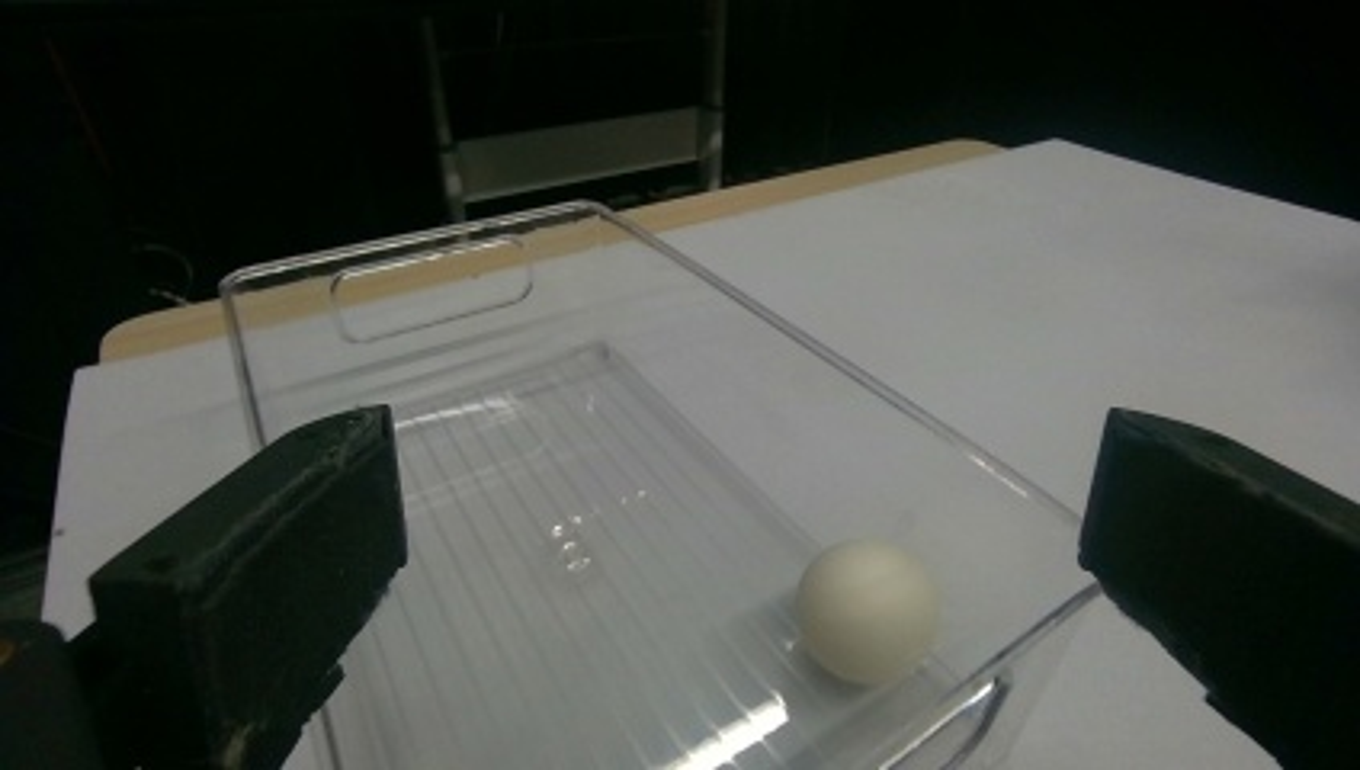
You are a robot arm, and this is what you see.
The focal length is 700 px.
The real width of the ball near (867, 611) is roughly 3.9 centimetres.
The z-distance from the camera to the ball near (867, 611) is 18.8 centimetres.
